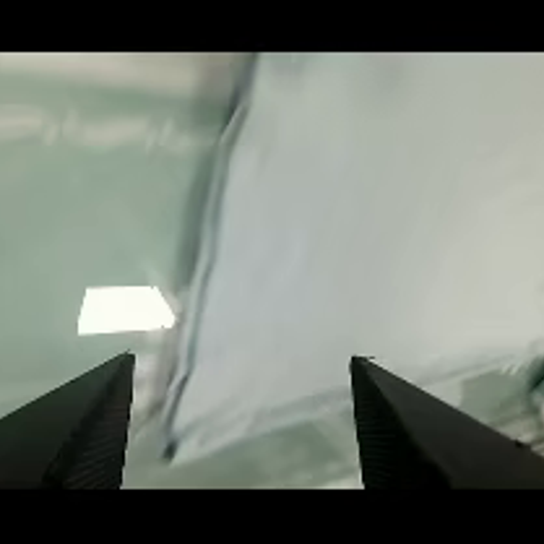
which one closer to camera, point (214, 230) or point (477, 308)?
Should be point (214, 230).
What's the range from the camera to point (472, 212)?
The camera is 14.2 inches from point (472, 212).
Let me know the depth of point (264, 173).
Close to 10.0 inches.
